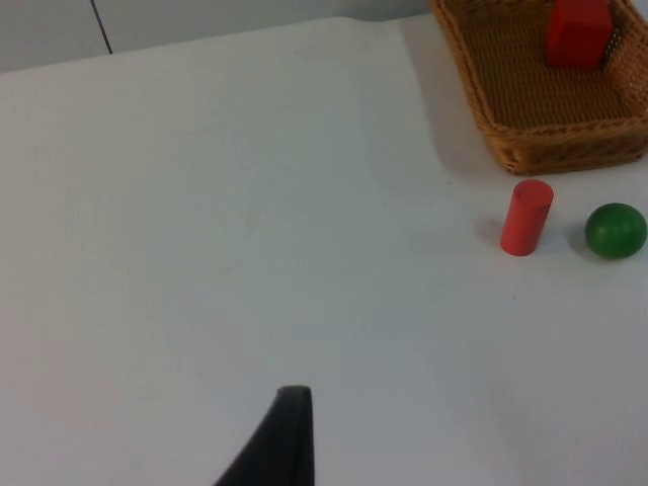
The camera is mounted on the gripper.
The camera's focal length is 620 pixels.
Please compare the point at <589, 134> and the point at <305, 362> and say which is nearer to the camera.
the point at <305, 362>
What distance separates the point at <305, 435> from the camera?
around 11.2 centimeters
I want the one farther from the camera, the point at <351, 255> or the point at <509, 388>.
the point at <351, 255>
